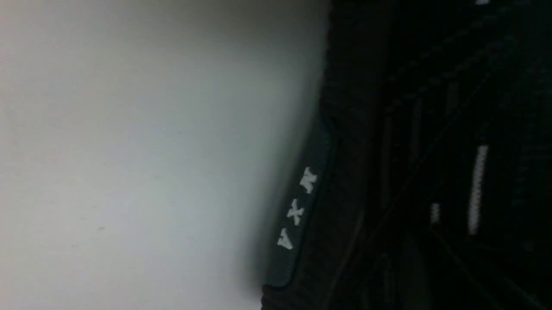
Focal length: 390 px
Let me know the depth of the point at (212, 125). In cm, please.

Approximately 13cm.

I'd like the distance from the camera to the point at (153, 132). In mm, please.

Approximately 121mm.

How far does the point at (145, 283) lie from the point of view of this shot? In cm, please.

Approximately 15cm.

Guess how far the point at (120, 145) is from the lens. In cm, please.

Approximately 12cm.

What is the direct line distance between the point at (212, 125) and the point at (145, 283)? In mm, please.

Approximately 66mm.

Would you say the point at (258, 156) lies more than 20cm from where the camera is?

Nope.

